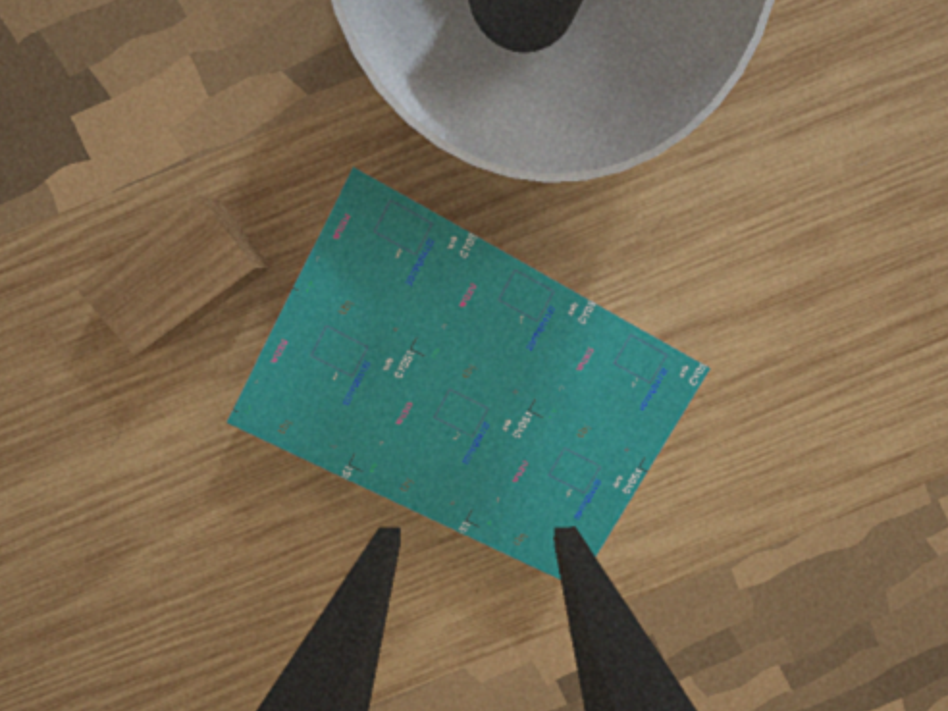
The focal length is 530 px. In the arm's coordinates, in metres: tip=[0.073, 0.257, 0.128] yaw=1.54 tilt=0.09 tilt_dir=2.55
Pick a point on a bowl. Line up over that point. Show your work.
Bowl: at (607, 64)
Where the gripper would land: (469, 445)
Error right in the picture ≈ 0.064 m
Error up in the picture ≈ 0.175 m
Picture right, in the arm's axes = (cos(yaw), sin(yaw)) = (cos(1.54), sin(1.54)) = (0.031, 1.000)
Picture up, in the arm's axes = (-sin(yaw), cos(yaw)) = (-1.000, 0.031)
Move = error right × picture right + error up × picture up = 0.064 × (0.031, 1.000) + 0.175 × (-1.000, 0.031) = (-0.173, 0.069) m
Target = tip + move = (0.073, 0.257) + (-0.173, 0.069) = (-0.100, 0.326) m
Length of the move = √((-0.173)² + 0.069²) = 0.186 m
Lined up before the move (within 0.02 m)? 0.186 ≥ 0.02, so no
